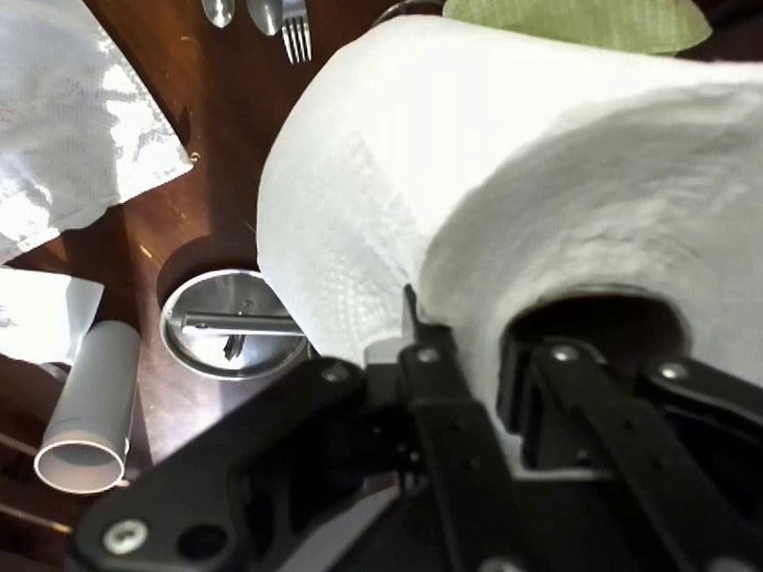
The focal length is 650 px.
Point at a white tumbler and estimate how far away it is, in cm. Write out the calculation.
Location: (79, 462)
Endpoints: (69, 493), (132, 328)
Span in pixels = √((132 - 69)² + (493 - 328)²) = 177 px
Actual span ≈ 20.2 cm
Distance = focal length · actual span / span in pixels = 650 · 20.2 / 177 = 74.2 cm
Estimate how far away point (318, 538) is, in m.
0.114
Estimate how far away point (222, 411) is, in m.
0.941
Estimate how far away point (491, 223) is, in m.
0.133
